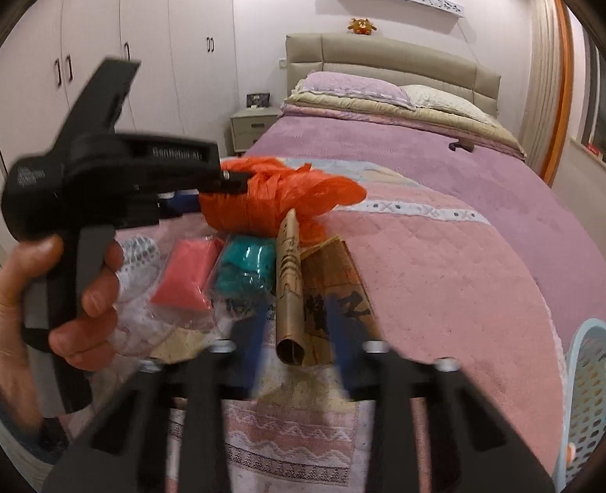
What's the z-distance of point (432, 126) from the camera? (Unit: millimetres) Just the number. 1139
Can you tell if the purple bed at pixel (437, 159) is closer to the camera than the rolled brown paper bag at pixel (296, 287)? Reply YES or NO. NO
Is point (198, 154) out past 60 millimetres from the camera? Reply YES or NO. YES
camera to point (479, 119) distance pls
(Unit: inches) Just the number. 43.5
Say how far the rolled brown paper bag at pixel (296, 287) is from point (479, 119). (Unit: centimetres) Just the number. 176.1
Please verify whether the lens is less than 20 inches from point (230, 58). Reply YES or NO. NO
